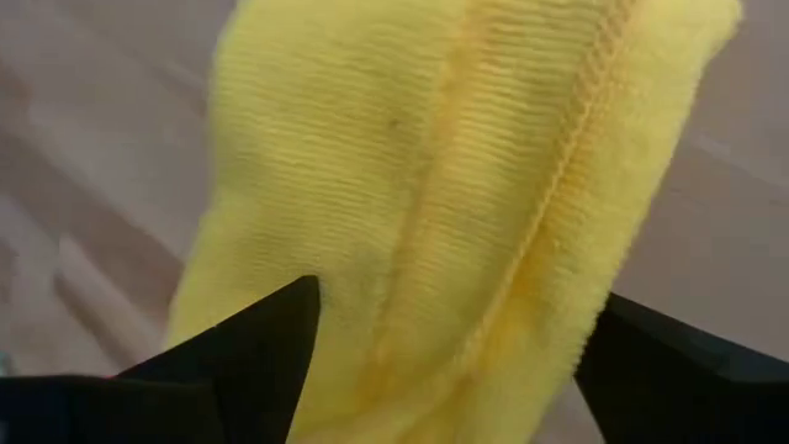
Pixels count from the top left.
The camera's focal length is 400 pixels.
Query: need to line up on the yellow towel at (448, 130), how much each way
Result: right by 0.002 m, up by 0.042 m
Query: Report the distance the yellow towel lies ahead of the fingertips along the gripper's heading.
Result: 0.010 m
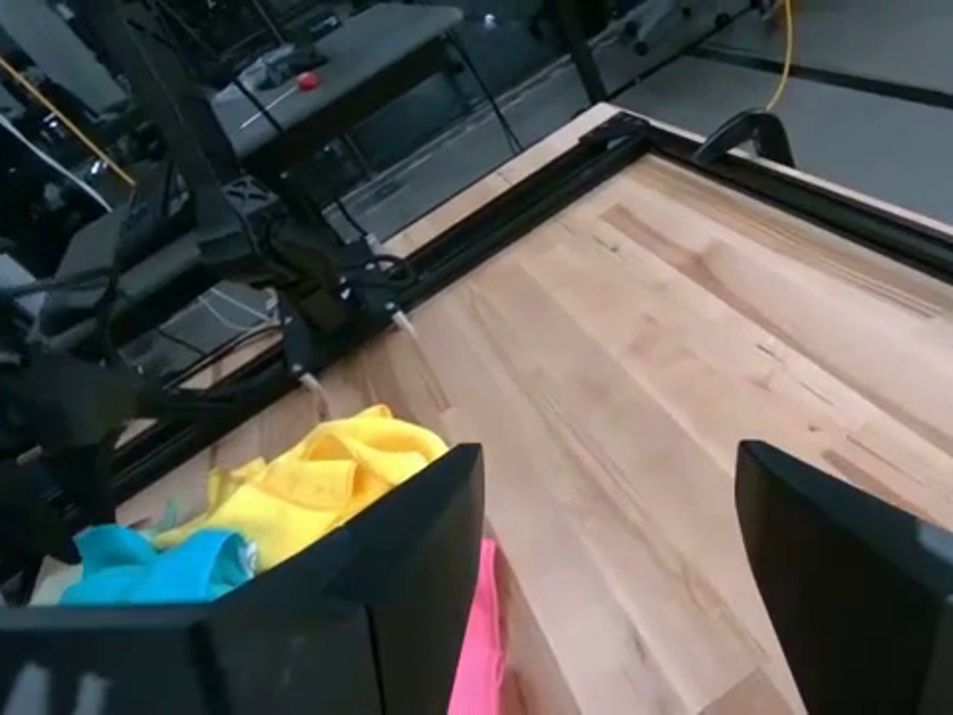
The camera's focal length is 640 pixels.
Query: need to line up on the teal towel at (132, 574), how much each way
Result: left by 0.271 m, down by 0.205 m
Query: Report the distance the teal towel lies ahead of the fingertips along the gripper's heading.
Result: 0.224 m
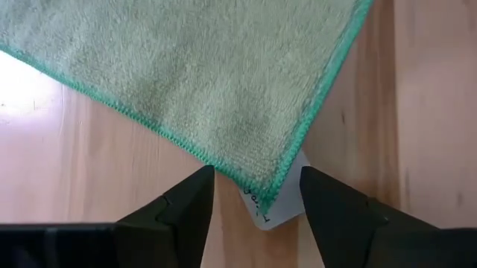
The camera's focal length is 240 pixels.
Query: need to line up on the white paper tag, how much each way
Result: right by 0.012 m, down by 0.015 m
